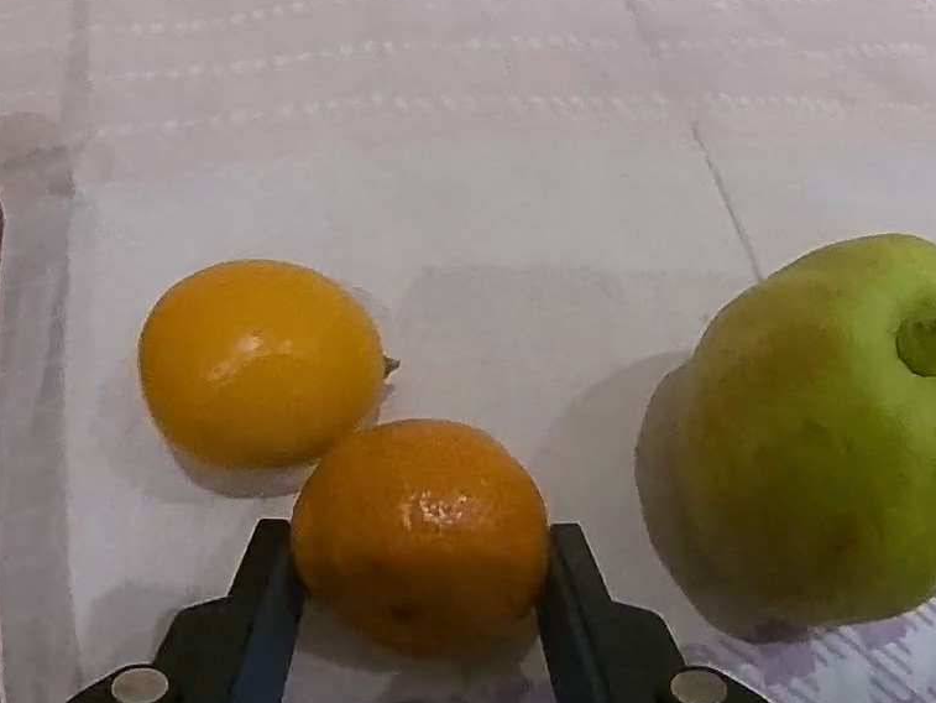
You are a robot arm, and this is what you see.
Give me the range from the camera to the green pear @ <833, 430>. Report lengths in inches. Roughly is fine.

approx. 4 inches

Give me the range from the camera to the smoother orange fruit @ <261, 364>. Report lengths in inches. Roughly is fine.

approx. 4 inches

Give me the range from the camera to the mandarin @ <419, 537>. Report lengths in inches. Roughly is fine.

approx. 4 inches

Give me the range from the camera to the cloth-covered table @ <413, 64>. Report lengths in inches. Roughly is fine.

approx. 7 inches

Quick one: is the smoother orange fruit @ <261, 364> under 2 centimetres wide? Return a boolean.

false

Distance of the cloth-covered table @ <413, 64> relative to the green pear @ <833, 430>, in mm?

approx. 131 millimetres

